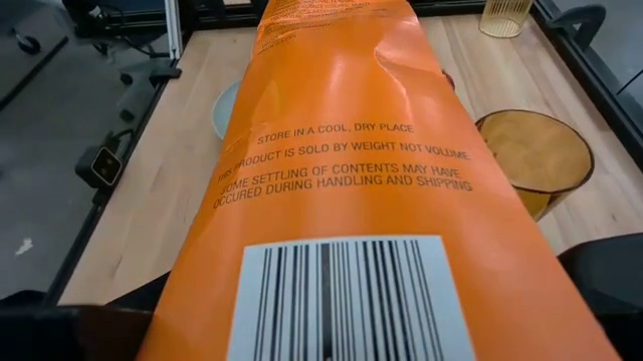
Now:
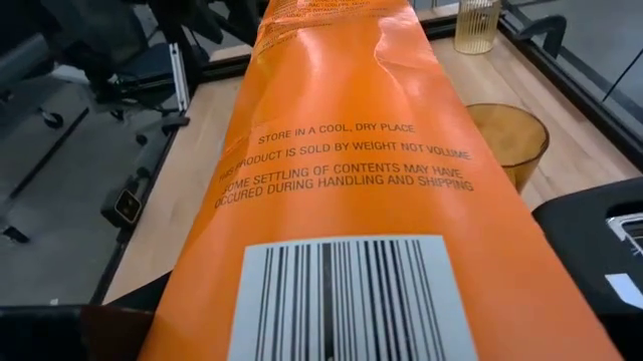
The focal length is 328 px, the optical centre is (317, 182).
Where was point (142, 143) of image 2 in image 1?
[126, 84]
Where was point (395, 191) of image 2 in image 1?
moved
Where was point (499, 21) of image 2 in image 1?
[534, 4]
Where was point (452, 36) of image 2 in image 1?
[479, 14]
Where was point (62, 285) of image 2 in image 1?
[37, 225]
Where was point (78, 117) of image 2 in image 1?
[57, 46]
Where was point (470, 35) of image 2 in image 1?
[499, 16]
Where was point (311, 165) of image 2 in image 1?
moved
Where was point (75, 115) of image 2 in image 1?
[53, 43]
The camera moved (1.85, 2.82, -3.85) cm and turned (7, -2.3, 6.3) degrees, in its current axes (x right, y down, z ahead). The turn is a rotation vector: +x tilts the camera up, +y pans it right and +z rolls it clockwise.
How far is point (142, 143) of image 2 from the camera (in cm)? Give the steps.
Match in image 1: (126, 84)
Lens distortion: small
Without the rotation = (126, 84) rotated by (-7, 2.3, -6.3) degrees = (141, 148)
Shift in y = 148 - 143 = 5 px, too small to triangulate
Depth by eye ≈ 224.5 cm
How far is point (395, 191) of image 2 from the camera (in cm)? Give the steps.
Match in image 1: it moved, so can't triangulate
Depth by eye ≈ 6.4 cm
